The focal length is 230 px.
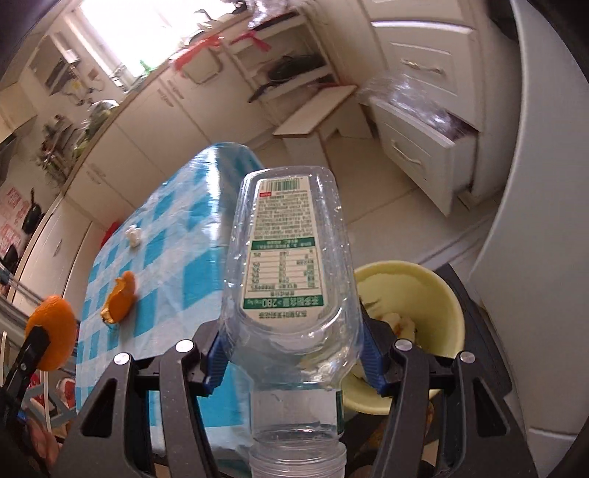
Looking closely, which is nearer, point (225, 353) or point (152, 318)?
point (225, 353)

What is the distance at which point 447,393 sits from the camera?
5.5 centimetres

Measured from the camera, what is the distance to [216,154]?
1.227 ft

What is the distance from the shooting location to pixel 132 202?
122.3cm

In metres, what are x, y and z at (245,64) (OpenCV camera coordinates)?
(-0.217, -0.803, 0.741)

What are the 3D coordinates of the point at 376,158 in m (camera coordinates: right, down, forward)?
(0.314, -0.339, 0.783)

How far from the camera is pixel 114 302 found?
0.220 meters

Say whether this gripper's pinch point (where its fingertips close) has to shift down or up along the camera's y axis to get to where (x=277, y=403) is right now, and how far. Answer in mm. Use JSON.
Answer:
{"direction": "down", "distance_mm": 20}

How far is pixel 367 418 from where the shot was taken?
368 mm

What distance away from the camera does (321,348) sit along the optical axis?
2.76 inches

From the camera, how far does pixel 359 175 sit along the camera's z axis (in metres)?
0.774

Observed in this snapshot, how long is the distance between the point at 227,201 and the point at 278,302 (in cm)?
23.7

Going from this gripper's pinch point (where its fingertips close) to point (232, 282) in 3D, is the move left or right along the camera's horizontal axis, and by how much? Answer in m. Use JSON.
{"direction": "left", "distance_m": 0.025}

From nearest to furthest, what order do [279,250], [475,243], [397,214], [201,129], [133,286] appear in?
[279,250], [133,286], [475,243], [397,214], [201,129]

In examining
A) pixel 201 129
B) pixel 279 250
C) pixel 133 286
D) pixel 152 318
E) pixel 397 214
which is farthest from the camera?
pixel 201 129

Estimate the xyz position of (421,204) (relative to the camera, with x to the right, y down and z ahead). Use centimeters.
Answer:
(38.6, -12.7, 60.2)

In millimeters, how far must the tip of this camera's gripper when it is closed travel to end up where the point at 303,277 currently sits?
56

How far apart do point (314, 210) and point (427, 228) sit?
0.587 metres

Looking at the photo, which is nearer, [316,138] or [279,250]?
[279,250]

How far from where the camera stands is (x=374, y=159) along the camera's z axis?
78.4 cm

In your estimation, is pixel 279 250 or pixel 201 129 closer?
pixel 279 250

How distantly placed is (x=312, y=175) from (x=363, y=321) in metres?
0.076

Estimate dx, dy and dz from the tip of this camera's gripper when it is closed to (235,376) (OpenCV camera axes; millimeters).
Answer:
(-42, 53, 4)

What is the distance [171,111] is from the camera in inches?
35.80

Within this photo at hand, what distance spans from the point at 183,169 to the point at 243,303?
17.19 inches

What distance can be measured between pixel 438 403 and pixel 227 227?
52.6cm

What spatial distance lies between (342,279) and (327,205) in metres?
0.037
